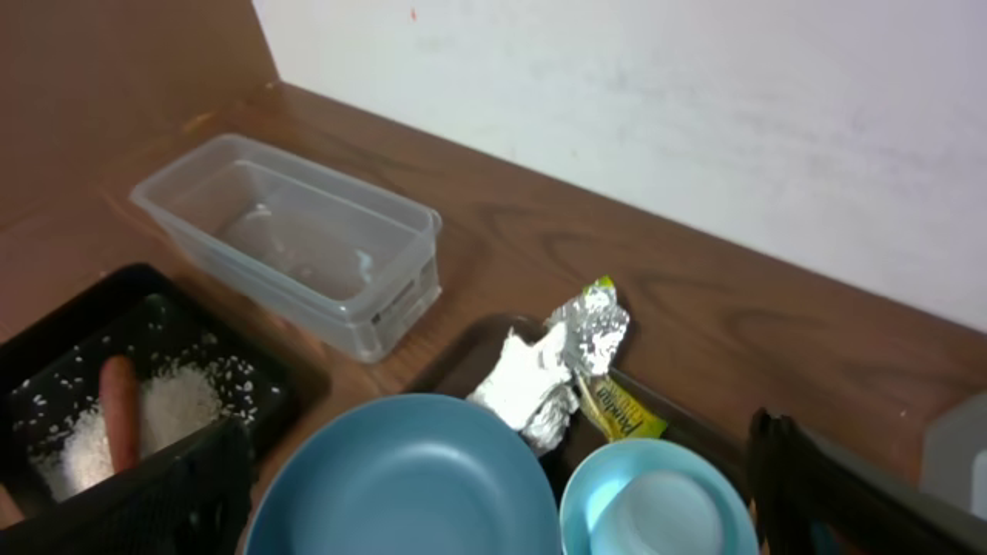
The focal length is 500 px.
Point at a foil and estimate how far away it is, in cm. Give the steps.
Pixel: (594, 316)
Edges: (576, 298), (610, 365)
Apparent size = √((610 - 576)² + (365 - 298)²) = 75 px
Real size ≈ 6.6 cm
Distance = focal length · real size / apparent size = 500 · 6.6 / 75 = 44.0 cm
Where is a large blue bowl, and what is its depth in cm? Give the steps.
Pixel: (412, 480)
Edges: (278, 474), (543, 474)
Apparent size = 543 - 278 = 265 px
Real size ≈ 18.5 cm
Distance = focal length · real size / apparent size = 500 · 18.5 / 265 = 34.9 cm
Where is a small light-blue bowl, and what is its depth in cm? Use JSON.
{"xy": [633, 457], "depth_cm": 34.6}
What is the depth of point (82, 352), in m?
0.49
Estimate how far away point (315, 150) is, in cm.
72.4
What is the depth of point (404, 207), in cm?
46.8
